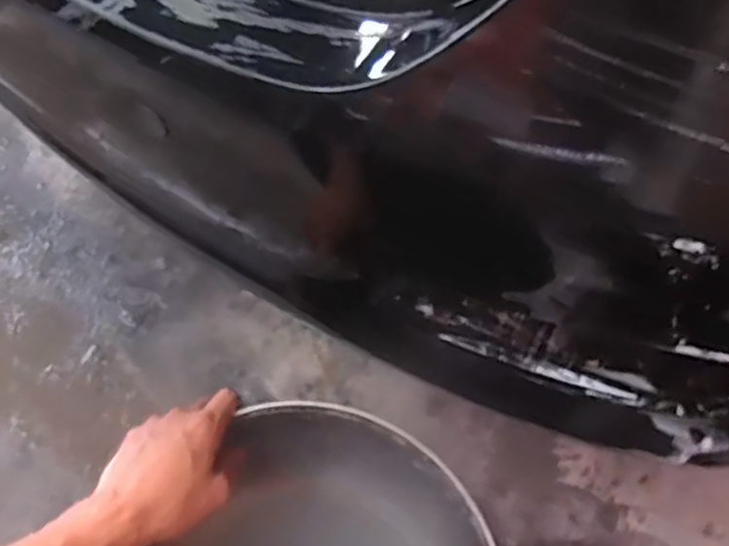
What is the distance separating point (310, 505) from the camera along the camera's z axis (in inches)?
27.07

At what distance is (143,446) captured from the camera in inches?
20.40

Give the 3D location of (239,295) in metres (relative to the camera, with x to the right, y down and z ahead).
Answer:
(-0.194, 0.033, 1.048)

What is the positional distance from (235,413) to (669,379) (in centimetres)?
33.2

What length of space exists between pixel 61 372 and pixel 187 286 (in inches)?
8.59

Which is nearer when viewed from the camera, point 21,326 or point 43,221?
point 21,326

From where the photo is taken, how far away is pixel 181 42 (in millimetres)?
384

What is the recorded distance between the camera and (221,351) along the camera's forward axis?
99.1 cm

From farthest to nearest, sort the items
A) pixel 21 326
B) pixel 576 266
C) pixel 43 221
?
pixel 43 221 → pixel 21 326 → pixel 576 266

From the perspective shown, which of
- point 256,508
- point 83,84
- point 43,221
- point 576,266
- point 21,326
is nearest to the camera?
point 576,266

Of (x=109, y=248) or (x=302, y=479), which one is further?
(x=109, y=248)

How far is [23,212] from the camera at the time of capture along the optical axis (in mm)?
1109

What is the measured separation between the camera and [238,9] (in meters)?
0.389

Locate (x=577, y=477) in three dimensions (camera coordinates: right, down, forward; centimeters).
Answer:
(26.8, 25.7, 91.0)

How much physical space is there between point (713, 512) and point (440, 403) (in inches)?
13.75

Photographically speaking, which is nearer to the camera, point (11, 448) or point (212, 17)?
point (212, 17)

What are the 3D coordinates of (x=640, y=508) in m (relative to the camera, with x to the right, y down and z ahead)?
(0.338, 0.289, 0.891)

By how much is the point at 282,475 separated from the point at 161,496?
21.7cm

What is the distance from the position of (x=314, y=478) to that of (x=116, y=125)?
0.541m

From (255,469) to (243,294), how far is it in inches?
15.87

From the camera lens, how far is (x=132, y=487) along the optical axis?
48.5 cm

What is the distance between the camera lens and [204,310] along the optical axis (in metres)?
1.028

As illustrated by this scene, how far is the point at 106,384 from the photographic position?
956 millimetres
